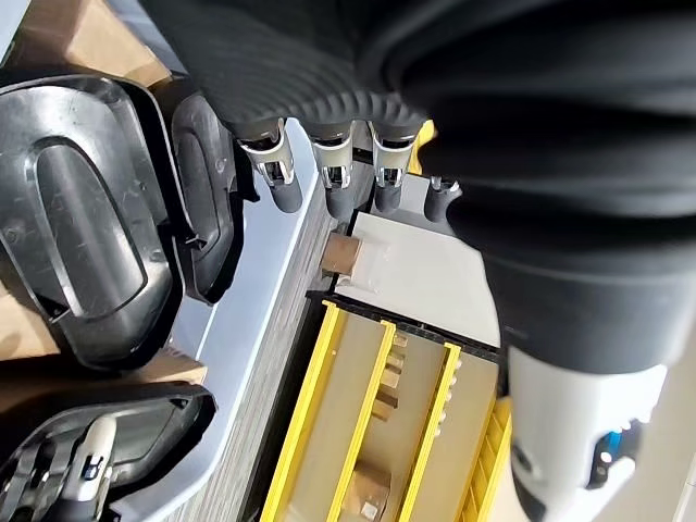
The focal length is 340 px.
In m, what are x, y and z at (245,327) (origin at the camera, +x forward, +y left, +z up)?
(0.481, 0.155, -0.066)

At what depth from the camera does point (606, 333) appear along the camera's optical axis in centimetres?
5.2

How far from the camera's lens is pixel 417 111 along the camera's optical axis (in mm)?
64

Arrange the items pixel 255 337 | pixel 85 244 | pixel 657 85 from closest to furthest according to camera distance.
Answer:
pixel 657 85 < pixel 85 244 < pixel 255 337

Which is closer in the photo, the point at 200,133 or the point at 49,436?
the point at 49,436

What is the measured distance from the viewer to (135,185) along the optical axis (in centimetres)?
29.7

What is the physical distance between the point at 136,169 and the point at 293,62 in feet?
0.946

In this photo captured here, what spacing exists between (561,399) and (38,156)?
325mm

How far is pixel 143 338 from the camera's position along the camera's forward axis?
365 millimetres

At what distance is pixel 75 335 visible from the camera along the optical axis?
0.290 metres

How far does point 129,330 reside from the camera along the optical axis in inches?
13.61

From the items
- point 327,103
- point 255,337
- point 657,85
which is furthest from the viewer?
point 255,337

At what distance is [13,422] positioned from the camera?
0.772 feet

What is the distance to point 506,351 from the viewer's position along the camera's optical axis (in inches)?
2.66

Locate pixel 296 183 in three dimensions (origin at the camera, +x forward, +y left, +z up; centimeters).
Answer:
(16.9, 2.9, 4.9)

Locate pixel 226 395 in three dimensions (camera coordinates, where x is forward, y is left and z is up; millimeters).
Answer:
(474, 178, -158)

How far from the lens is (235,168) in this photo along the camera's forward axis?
41.3 cm

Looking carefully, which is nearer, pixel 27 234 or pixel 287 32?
pixel 287 32

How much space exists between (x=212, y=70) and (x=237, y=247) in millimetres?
415

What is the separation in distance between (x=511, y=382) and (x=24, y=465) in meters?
0.318

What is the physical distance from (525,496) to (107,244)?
0.340m

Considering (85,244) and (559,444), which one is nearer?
(559,444)

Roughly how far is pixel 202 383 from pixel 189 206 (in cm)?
25.0
